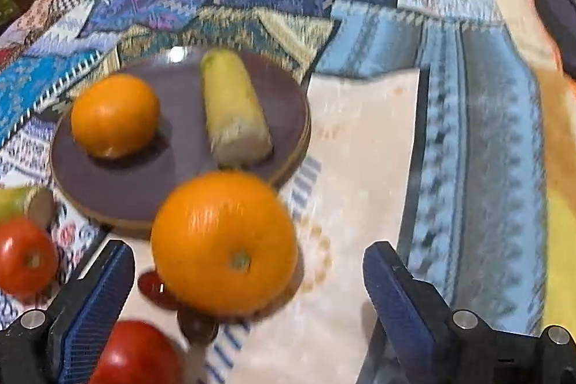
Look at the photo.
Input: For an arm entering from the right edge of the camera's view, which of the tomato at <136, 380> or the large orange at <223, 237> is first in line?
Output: the large orange
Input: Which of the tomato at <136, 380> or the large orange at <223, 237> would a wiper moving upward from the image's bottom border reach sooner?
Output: the tomato
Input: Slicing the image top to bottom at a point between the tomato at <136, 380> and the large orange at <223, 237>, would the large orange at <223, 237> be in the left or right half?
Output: right
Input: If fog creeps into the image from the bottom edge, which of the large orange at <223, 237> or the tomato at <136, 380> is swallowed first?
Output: the tomato
